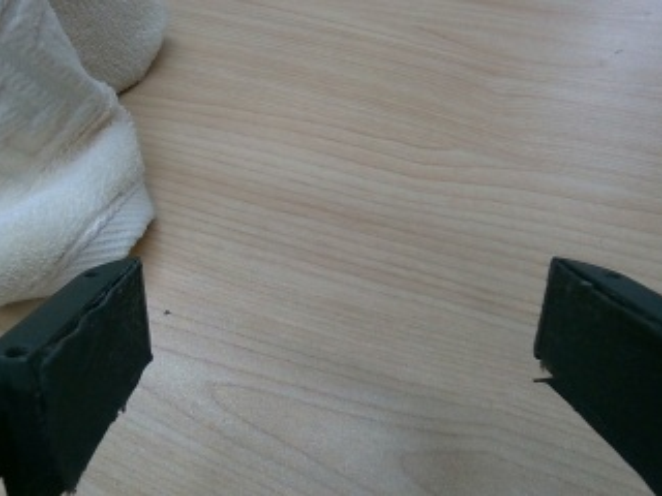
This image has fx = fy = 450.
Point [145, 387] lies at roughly 132 millimetres from the camera.
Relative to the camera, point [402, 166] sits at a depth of 190 millimetres.
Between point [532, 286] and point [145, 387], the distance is 131 millimetres.
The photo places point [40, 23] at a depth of 134 millimetres.
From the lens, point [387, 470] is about 123 millimetres away.
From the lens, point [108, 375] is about 71 millimetres away.
